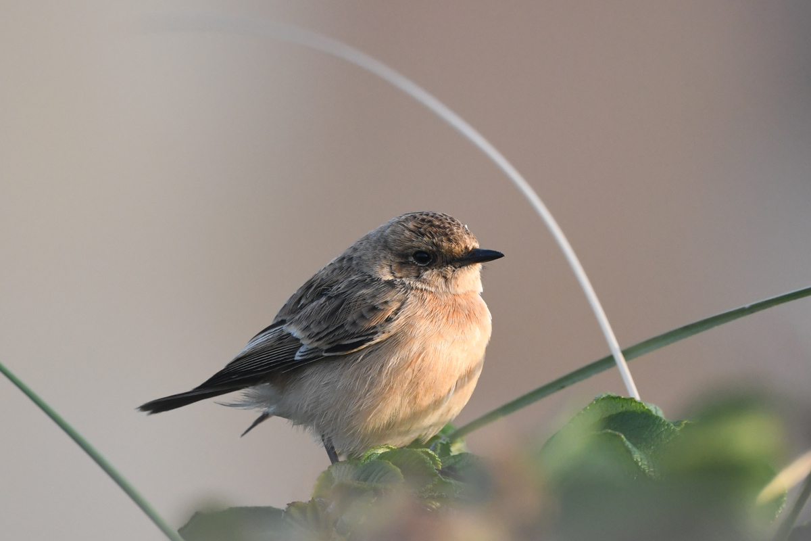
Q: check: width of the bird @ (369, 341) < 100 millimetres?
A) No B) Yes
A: B
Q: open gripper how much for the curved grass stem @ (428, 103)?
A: 3 millimetres.
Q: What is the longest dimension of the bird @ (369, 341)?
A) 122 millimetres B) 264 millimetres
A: A
